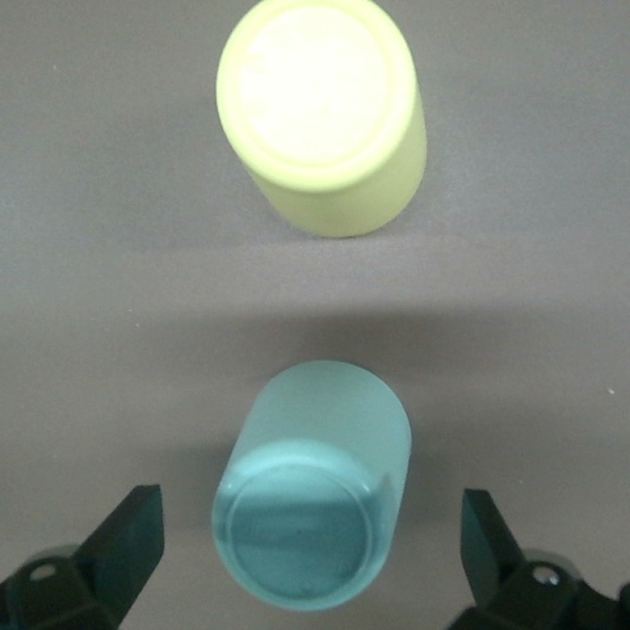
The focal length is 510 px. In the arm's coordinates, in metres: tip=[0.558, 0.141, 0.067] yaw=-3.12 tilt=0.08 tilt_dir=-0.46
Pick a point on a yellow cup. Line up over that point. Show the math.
Yellow cup: at (319, 108)
Spot straight below the gripper: (317, 501)
Offset right in the picture ≈ 0.006 m
Offset up in the picture ≈ 0.119 m
Picture right, in the arm's axes = (cos(yaw), sin(yaw)) = (cos(-3.12), sin(-3.12)) = (-1.000, -0.022)
Picture up, in the arm's axes = (-sin(yaw), cos(yaw)) = (0.022, -1.000)
Move = offset right * picture right + offset up * picture up = 0.006 * (-1.000, -0.022) + 0.119 * (0.022, -1.000) = (-0.003, -0.119) m
New position = tip + move = (0.558, 0.141) + (-0.003, -0.119) = (0.555, 0.022) m
Length of the move = sqrt((-0.003)^2 + (-0.119)^2) = 0.119 m
Lined up before moving (within 0.02 m)? 0.119 >= 0.02, so no
